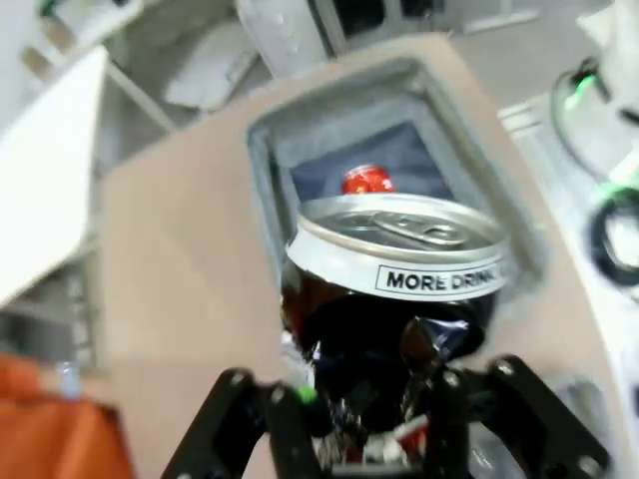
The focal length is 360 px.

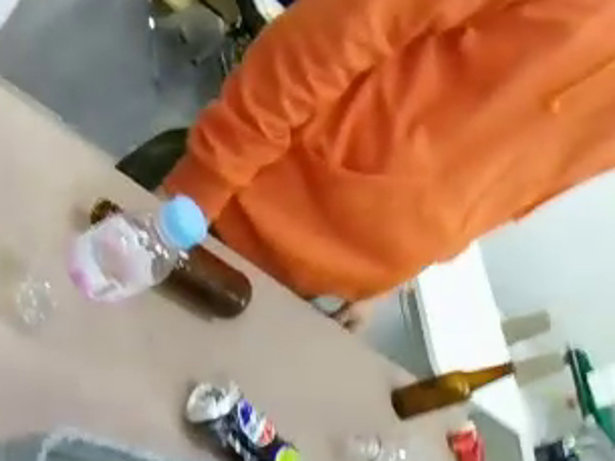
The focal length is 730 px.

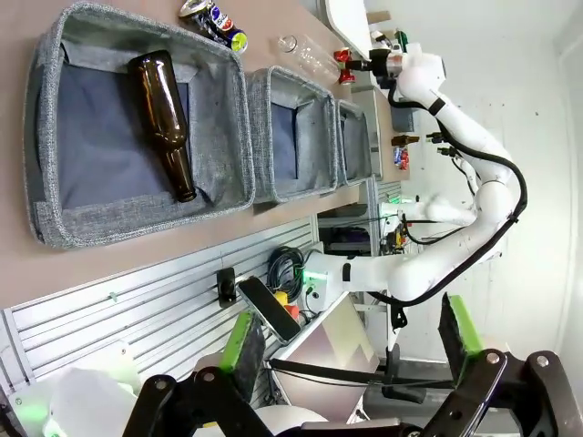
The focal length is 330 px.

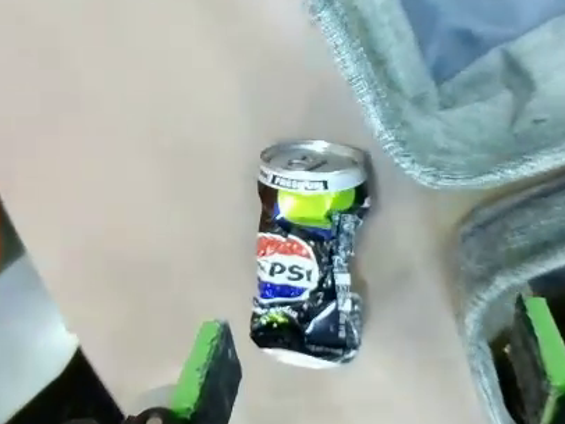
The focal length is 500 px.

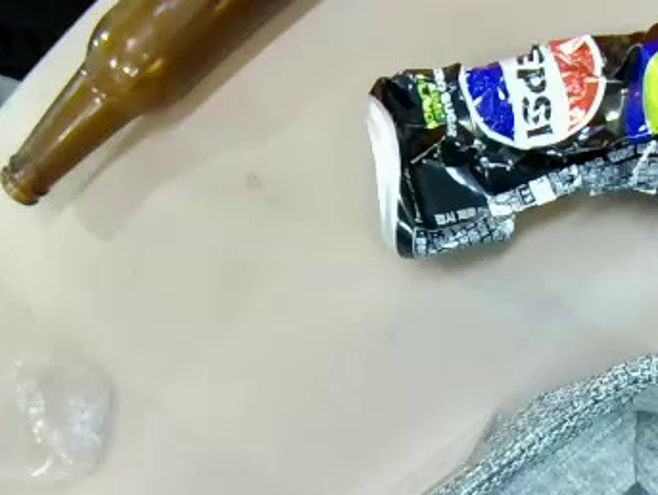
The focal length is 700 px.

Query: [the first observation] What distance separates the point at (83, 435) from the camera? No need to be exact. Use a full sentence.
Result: The point at (83, 435) has a depth from the camera of 38cm.
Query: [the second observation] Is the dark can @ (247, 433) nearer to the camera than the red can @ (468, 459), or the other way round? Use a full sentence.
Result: Weighing the red can @ (468, 459) against the dark can @ (247, 433) for camera distance, the nearer is the dark can.
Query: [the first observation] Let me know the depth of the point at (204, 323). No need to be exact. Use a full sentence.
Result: The range from the camera to the point at (204, 323) is 41cm.
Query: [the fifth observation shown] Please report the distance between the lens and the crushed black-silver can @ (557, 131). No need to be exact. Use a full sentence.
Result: The photo places the crushed black-silver can @ (557, 131) at a depth of 21cm.
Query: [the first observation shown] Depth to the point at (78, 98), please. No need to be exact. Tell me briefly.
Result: Measured from the camera, the point at (78, 98) is 68cm away.
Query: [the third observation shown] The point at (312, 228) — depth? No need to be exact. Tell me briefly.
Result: The point at (312, 228) is at a depth of 116cm.
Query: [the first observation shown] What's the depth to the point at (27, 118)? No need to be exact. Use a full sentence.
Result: The estimated depth of the point at (27, 118) from the camera is 76cm.
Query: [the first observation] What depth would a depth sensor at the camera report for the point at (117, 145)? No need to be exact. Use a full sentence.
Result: Along the camera's viewing axis, the point at (117, 145) is 186cm out.
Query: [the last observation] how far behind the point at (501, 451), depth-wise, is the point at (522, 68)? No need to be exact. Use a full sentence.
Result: Taking the point at (501, 451) as the reference, the point at (522, 68) is farther away by 7cm.
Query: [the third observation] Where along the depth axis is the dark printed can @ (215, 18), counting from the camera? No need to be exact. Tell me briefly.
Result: The scene depth at the dark printed can @ (215, 18) is 44cm.
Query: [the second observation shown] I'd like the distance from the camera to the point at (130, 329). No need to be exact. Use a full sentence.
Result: Along the camera's viewing axis, the point at (130, 329) is 63cm out.
